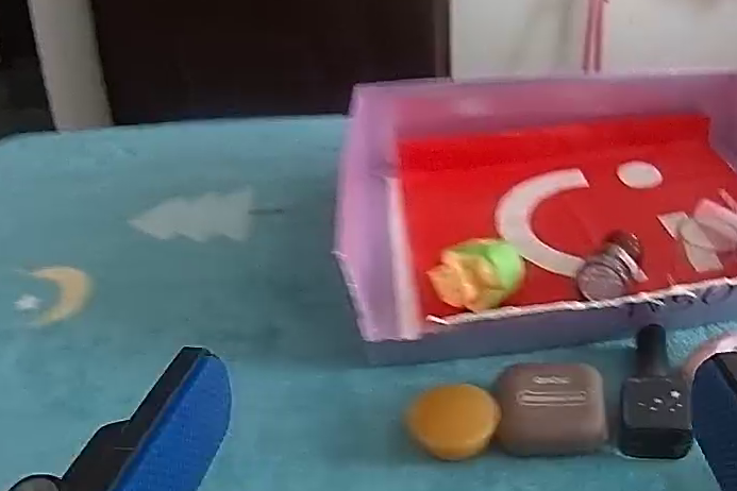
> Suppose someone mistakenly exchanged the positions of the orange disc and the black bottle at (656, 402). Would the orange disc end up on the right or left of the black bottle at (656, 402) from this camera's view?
right
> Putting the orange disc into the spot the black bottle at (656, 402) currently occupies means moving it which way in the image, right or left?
right
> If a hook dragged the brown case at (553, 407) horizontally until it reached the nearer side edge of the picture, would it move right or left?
right
